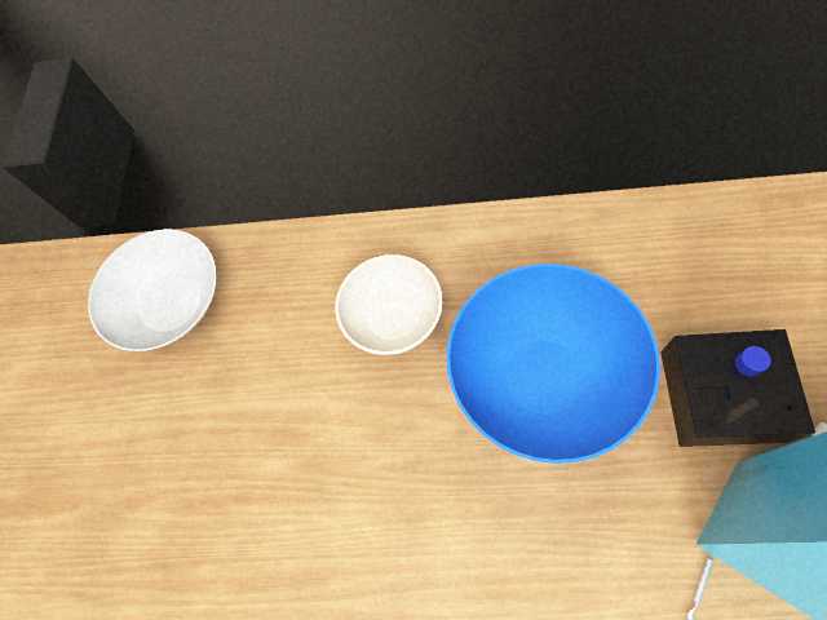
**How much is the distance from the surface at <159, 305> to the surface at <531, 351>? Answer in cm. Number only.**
40.1

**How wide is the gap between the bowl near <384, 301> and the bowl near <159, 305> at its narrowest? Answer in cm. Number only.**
12.7

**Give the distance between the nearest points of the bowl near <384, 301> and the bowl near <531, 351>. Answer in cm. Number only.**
3.0

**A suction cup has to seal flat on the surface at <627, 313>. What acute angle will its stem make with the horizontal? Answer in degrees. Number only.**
17

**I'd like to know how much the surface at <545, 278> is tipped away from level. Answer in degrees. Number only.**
71

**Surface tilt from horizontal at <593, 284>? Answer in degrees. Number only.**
74

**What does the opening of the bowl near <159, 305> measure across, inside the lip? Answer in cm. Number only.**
13.5

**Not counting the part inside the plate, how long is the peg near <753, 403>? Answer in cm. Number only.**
7.0

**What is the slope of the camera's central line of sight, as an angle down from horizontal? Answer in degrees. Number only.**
66

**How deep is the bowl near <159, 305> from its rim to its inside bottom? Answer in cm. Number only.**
3.6

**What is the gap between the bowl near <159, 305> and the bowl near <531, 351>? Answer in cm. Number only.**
25.0

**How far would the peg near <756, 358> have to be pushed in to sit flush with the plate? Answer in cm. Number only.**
1.5

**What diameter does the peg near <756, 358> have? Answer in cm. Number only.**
2.2

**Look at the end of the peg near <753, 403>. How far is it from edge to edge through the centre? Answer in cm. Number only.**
0.8

